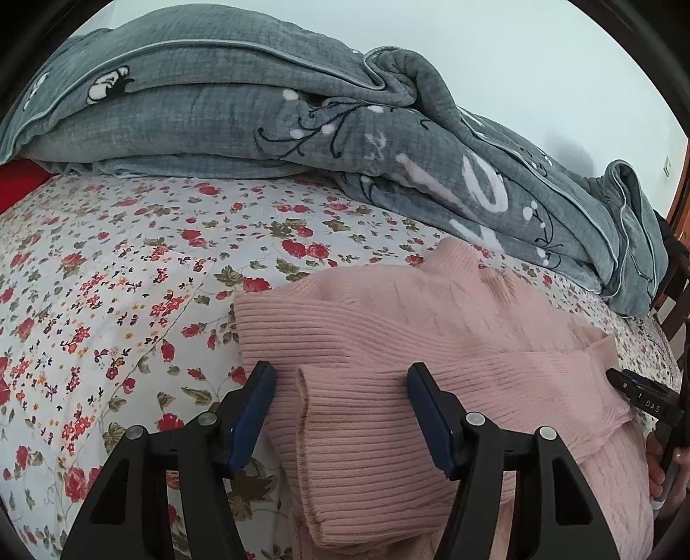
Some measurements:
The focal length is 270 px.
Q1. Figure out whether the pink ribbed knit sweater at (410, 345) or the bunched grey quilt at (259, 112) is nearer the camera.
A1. The pink ribbed knit sweater

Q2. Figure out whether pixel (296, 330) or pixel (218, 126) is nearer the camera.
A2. Pixel (296, 330)

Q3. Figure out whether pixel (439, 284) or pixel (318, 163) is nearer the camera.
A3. Pixel (439, 284)

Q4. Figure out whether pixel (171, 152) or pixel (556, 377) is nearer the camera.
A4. Pixel (556, 377)

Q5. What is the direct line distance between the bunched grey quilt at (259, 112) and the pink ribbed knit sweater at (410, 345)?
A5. About 27.9 cm

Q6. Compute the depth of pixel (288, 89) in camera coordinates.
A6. About 22.9 cm

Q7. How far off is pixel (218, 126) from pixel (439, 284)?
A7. About 28.7 cm

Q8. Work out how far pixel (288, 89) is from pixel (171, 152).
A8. About 16.9 cm

